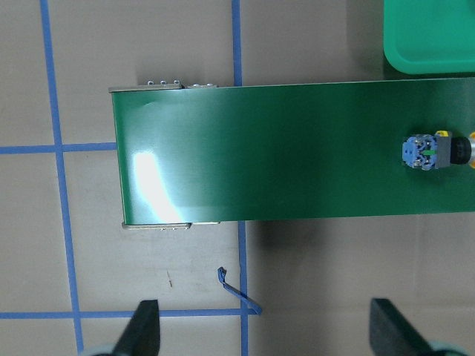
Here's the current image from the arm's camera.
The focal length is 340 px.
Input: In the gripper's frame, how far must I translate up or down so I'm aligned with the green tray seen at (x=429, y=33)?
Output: 8.3 in up.
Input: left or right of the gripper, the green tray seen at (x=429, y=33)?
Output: Right.
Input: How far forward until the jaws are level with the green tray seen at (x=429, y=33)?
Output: 11.4 in.
